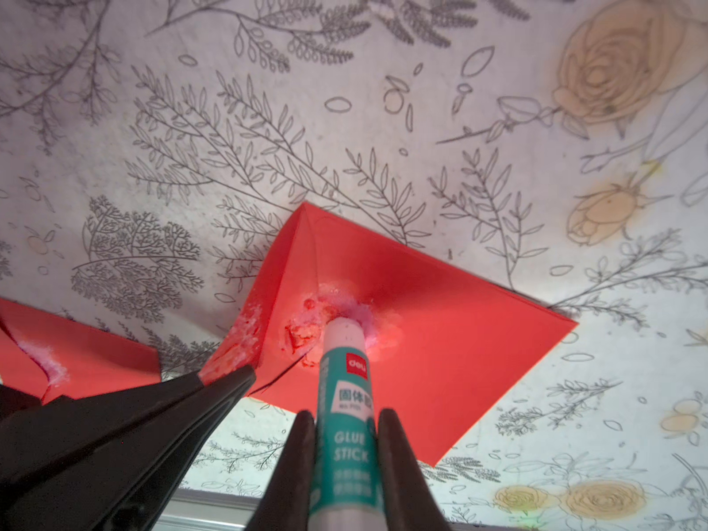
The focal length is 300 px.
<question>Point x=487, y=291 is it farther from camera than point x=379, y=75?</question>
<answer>yes</answer>
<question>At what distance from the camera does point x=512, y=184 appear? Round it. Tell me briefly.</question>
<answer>I'd say 4 inches.</answer>
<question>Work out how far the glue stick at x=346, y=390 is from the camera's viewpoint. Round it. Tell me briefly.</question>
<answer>Maybe 3 inches.</answer>
